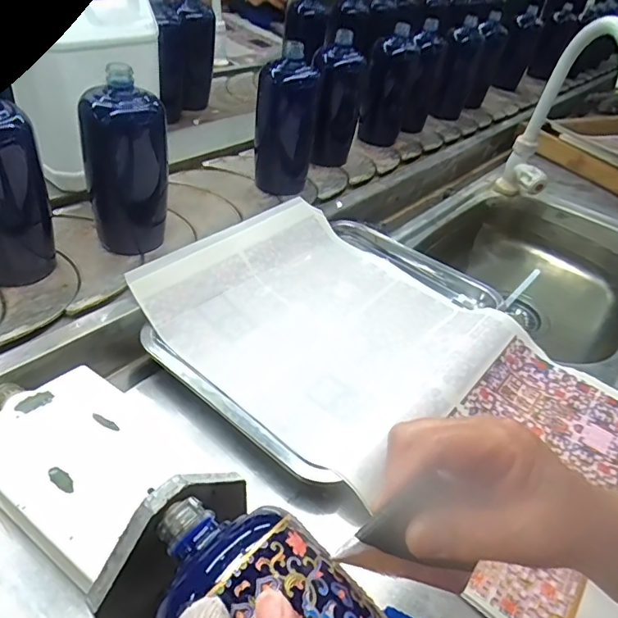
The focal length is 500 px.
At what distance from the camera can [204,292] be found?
1.764ft

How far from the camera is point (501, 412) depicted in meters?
0.474

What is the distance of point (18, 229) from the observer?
1.592 feet

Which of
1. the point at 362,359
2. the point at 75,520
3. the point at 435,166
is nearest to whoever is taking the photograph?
the point at 75,520

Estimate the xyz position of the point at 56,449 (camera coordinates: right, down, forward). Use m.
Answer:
(-0.178, 0.099, 0.353)

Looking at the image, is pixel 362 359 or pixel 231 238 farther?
pixel 231 238

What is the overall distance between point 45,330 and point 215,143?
514mm

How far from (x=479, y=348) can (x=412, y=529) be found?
31.6 centimetres

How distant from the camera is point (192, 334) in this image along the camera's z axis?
0.502 meters

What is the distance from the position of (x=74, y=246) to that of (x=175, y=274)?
0.463 ft

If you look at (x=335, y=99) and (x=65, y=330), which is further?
(x=335, y=99)

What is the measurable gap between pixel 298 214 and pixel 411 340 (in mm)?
227

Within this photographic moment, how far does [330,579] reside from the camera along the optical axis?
0.220 m

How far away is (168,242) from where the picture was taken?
606 mm

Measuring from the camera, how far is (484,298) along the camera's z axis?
0.578m

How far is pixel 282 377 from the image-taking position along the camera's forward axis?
479 mm

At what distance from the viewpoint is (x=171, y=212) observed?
650mm

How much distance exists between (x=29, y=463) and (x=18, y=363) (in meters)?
0.121

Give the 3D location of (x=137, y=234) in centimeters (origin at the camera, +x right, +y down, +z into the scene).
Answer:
(-19.5, -8.5, 56.9)

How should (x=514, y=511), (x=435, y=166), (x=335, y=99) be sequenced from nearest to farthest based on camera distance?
1. (x=514, y=511)
2. (x=335, y=99)
3. (x=435, y=166)

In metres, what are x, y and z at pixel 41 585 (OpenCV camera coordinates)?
(-0.174, 0.179, 0.325)

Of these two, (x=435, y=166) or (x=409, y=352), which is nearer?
(x=409, y=352)

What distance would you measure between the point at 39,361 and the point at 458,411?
14.76 inches
